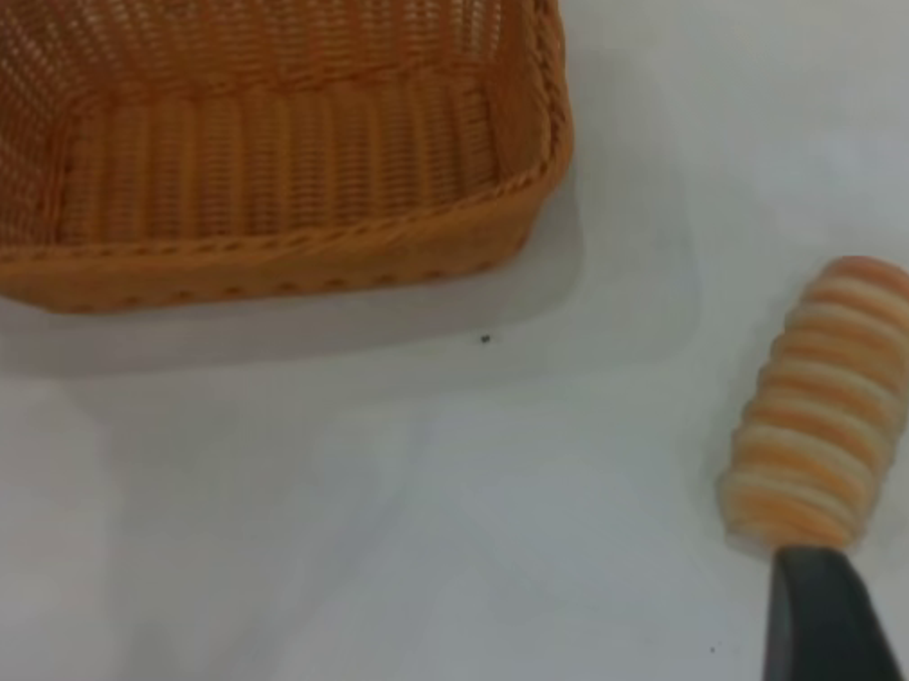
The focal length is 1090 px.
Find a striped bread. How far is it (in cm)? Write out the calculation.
Location: (825, 422)
Endpoints: (759, 380), (902, 430)
Size in the image = sqrt((902 - 759)^2 + (430 - 380)^2) = 151 px
True size: about 6.3 cm
Depth = focal length * true size / size in the image = 1090 * 6.3 / 151 = 45.5 cm
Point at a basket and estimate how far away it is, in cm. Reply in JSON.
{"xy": [299, 103], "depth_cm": 60.4}
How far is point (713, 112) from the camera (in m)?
0.602
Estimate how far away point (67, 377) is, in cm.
53.0
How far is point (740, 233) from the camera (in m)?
0.560
